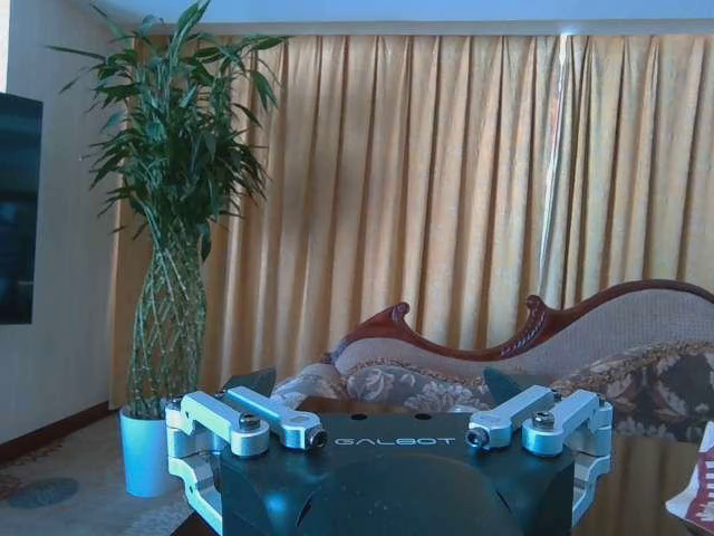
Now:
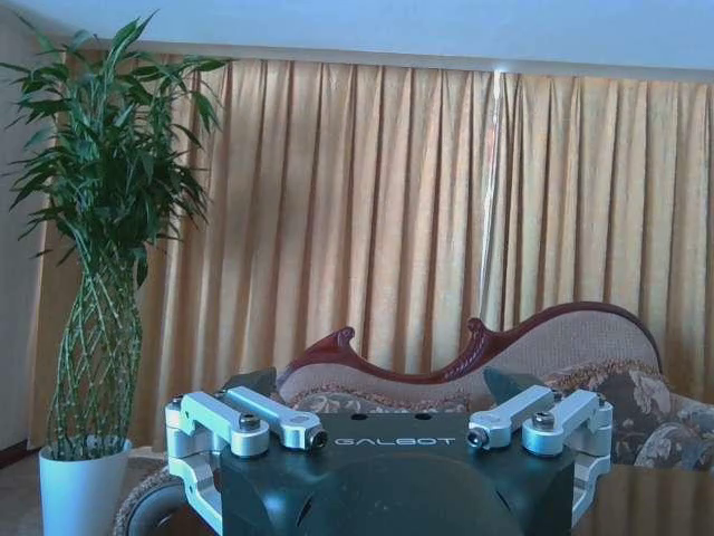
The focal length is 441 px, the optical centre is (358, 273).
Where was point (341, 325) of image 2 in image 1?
[396, 300]
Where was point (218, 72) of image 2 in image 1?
[274, 49]
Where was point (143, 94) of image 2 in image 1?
[205, 75]
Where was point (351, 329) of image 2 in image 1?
[406, 305]
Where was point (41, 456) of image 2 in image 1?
[122, 414]
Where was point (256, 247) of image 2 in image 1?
[312, 224]
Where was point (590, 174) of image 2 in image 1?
[667, 143]
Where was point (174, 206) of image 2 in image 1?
[234, 183]
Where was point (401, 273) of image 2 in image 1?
[456, 249]
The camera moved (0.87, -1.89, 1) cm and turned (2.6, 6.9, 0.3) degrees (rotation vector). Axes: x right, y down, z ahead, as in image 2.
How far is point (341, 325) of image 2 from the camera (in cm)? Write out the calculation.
Same point in image 1: (396, 300)
Lens distortion: small
With the camera's turn undone = (396, 300) rotated by (-2.6, -6.9, -0.3) degrees = (343, 320)
Shift in y = 320 − 325 = -5 px, too small to triangulate
Depth by eye ≈ 244.8 cm
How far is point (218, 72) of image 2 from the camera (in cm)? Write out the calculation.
Same point in image 1: (274, 49)
Lens distortion: small
With the camera's turn undone = (274, 49) rotated by (-2.6, -6.9, -0.3) degrees = (219, 68)
Shift in y = 68 − 72 = -4 px, too small to triangulate
Depth by eye ≈ 248.4 cm
